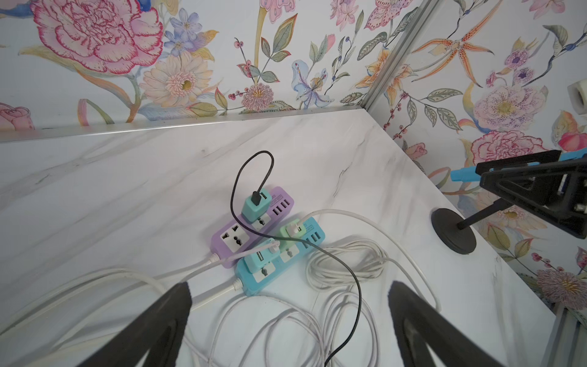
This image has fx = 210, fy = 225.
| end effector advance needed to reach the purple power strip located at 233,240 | 7.1 inches |
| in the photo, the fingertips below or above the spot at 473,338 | above |
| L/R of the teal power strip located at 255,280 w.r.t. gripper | left |
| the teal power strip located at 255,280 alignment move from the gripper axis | left by 2.0 inches, then down by 6.5 inches |
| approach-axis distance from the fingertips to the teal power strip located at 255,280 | 5.5 inches |
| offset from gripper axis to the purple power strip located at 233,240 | left by 3.5 inches, then down by 5.3 inches |
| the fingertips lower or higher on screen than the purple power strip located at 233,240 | lower |
